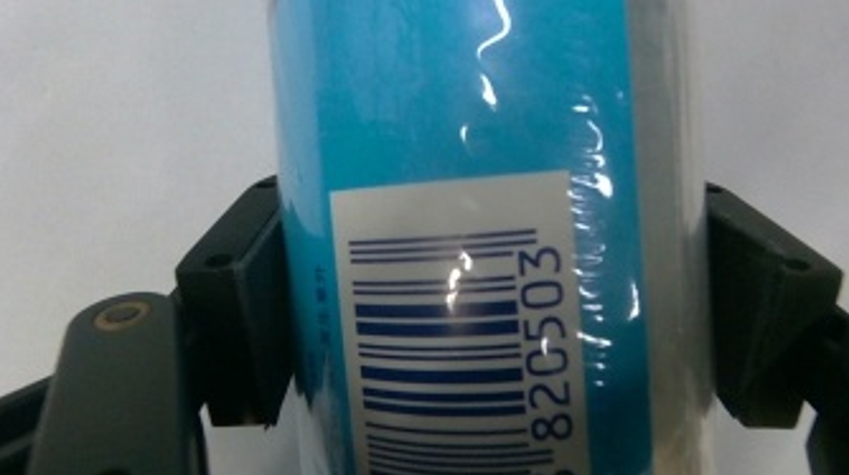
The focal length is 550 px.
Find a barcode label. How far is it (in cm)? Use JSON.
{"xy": [456, 247], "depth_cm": 6.0}
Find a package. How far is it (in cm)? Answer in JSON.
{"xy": [489, 184], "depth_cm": 5.9}
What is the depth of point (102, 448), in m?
0.05
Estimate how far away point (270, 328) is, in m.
0.08
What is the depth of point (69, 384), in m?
0.06
